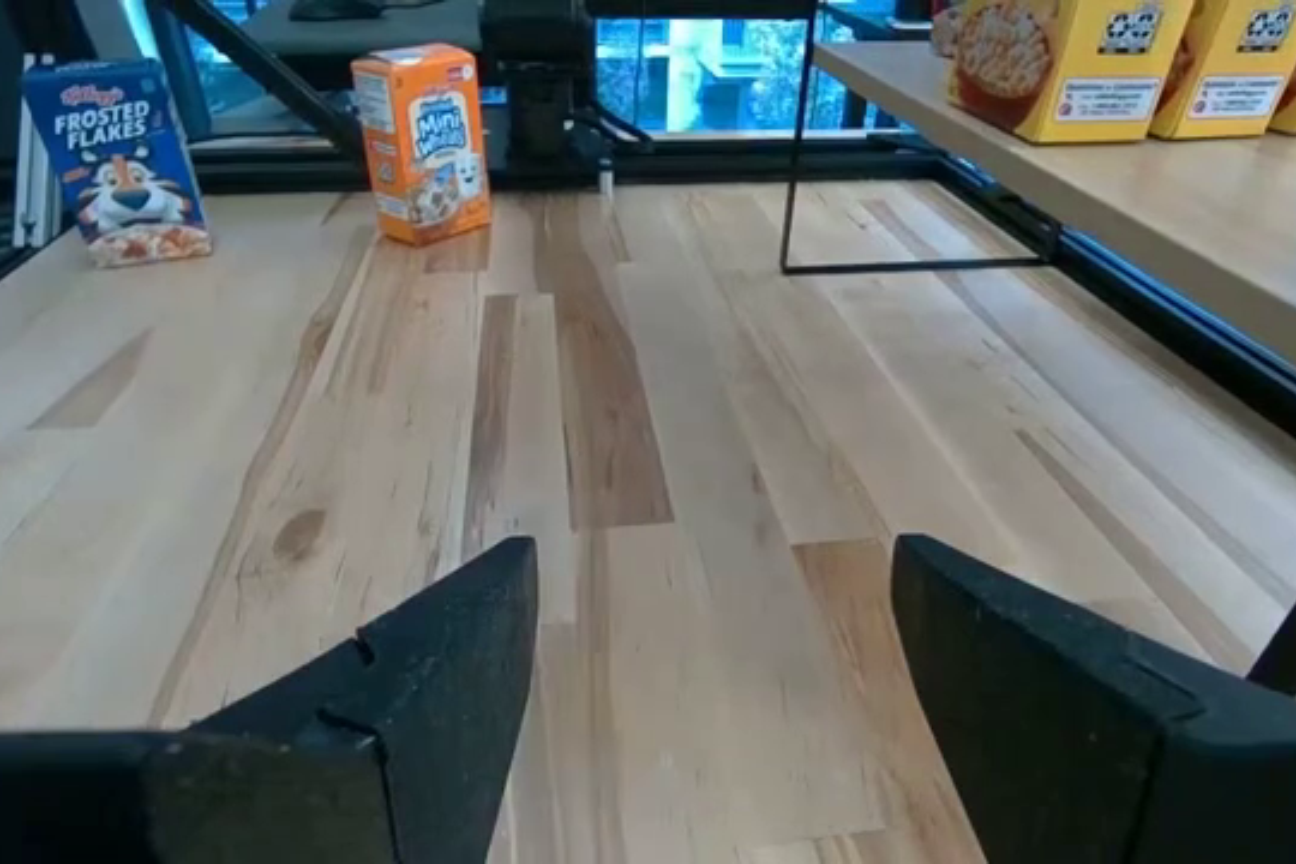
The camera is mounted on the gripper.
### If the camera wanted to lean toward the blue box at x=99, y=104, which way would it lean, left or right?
left

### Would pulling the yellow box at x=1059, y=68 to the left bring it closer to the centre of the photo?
yes

